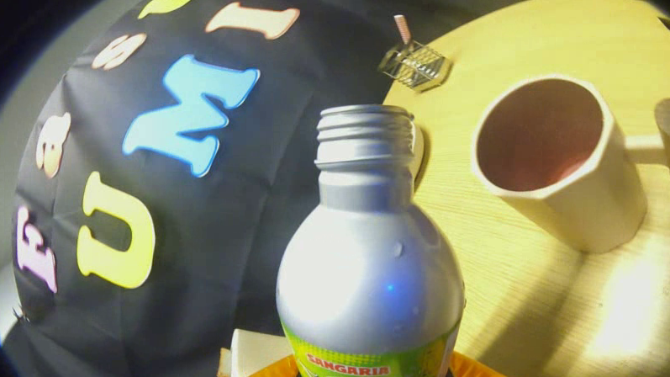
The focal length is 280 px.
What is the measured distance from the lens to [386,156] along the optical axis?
3.04 inches

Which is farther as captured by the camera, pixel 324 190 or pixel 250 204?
pixel 250 204

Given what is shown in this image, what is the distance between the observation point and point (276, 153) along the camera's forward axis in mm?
679

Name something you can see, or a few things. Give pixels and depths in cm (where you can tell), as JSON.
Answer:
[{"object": "cream faceted cup", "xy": [552, 161]}, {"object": "pale wooden bench", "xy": [585, 308], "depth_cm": 11.8}]

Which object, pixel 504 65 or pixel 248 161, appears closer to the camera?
pixel 504 65

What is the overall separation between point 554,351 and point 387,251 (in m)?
0.192

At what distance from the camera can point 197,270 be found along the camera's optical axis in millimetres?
629

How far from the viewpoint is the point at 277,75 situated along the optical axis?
0.683 metres

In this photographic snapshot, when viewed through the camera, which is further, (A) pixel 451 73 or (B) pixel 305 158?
(B) pixel 305 158

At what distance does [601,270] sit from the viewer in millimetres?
121

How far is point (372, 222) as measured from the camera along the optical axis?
0.077 meters

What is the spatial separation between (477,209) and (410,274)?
23.3cm

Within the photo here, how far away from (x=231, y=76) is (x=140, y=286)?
688 mm

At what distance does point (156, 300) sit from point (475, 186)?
813 millimetres

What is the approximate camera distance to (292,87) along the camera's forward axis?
0.690 m

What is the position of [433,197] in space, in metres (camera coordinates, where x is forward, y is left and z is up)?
(0.339, -0.125, -0.010)

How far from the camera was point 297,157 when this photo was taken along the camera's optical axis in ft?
2.262

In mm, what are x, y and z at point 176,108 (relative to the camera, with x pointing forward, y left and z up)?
(628, 427, 270)
